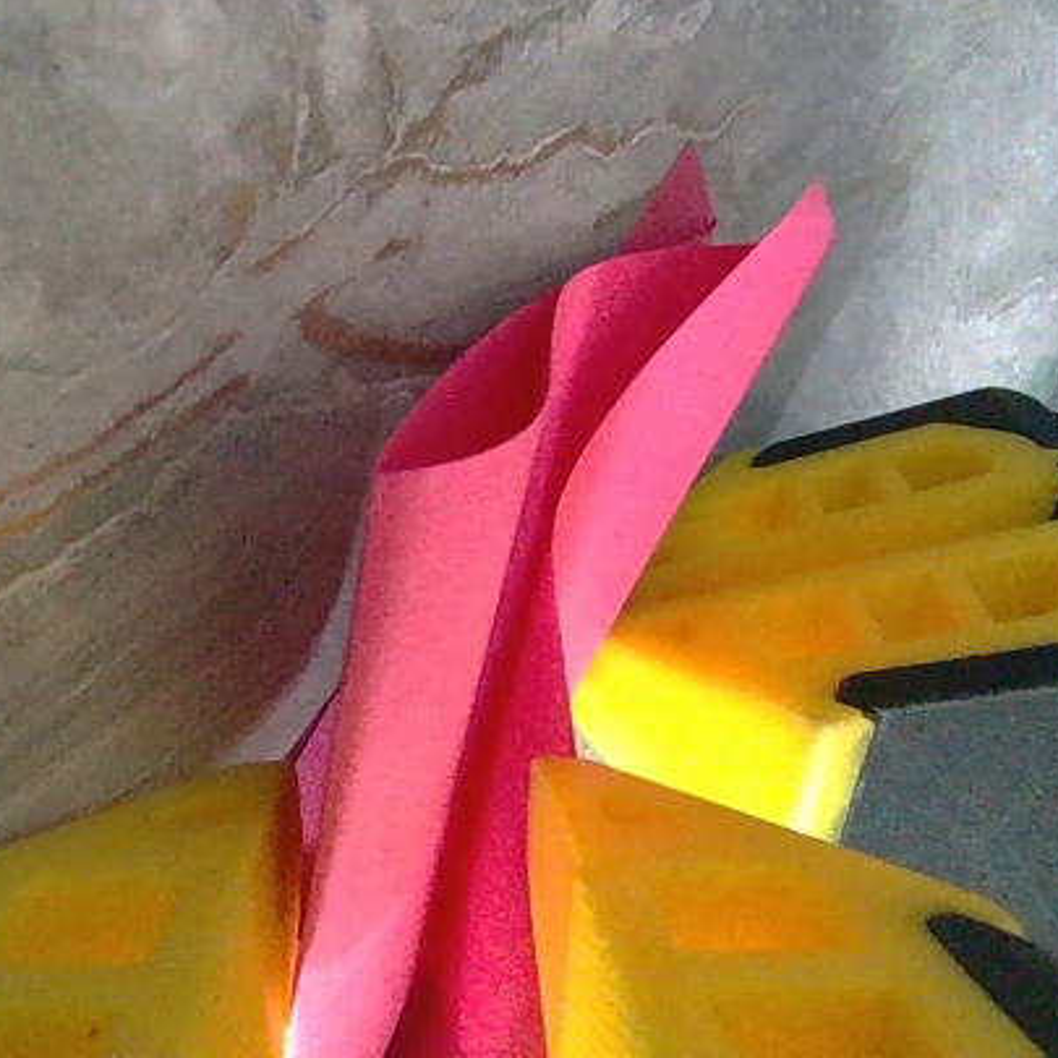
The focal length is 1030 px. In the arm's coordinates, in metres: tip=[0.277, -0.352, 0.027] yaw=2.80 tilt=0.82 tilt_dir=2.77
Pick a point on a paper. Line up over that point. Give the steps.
Paper: pixel (531, 481)
Going straight down, the gripper lands at: (411, 818)
Offset right in the picture ≈ 0.017 m
Offset up in the picture ≈ 0.027 m
Picture right, in the arm's axes = (cos(yaw), sin(yaw)) = (cos(2.80), sin(2.80)) = (-0.942, 0.335)
Picture up, in the arm's axes = (-sin(yaw), cos(yaw)) = (-0.335, -0.942)
Move = offset right × picture right + offset up × picture up = 0.017 × (-0.942, 0.335) + 0.027 × (-0.335, -0.942) = (-0.025, -0.020) m
New position = tip + move = (0.277, -0.352) + (-0.025, -0.020) = (0.252, -0.372) m
Length of the move = √((-0.025)² + (-0.020)²) = 0.032 m
Lined up already (within 0.02 m)? 0.032 ≥ 0.02, so no
